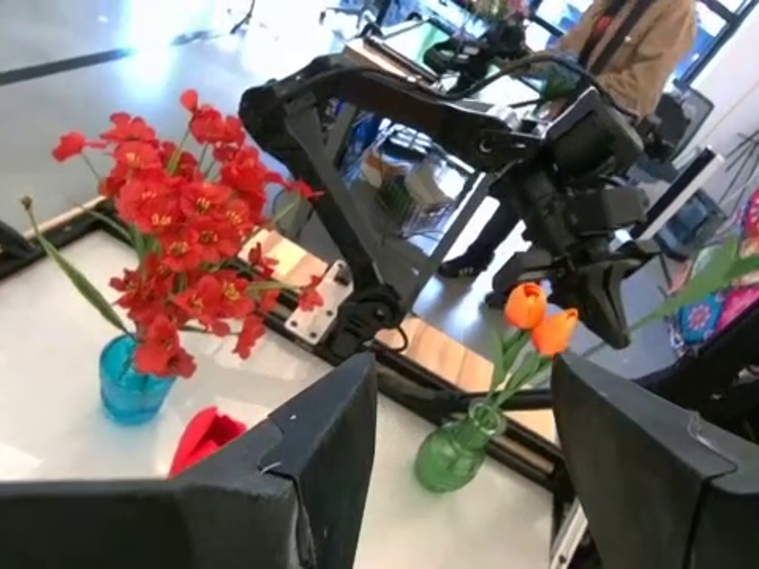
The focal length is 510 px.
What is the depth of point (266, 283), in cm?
40.5
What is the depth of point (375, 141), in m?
2.578
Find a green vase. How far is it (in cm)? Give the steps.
Position in the image: (453, 449)
Edges: (444, 425), (478, 471)
Size in pixels = √((478 - 444)² + (471 - 425)²) = 57 px
Actual size ≈ 6.5 cm
Depth = focal length × actual size / size in pixels = 510 × 6.5 / 57 = 58.2 cm
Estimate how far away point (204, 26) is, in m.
3.345
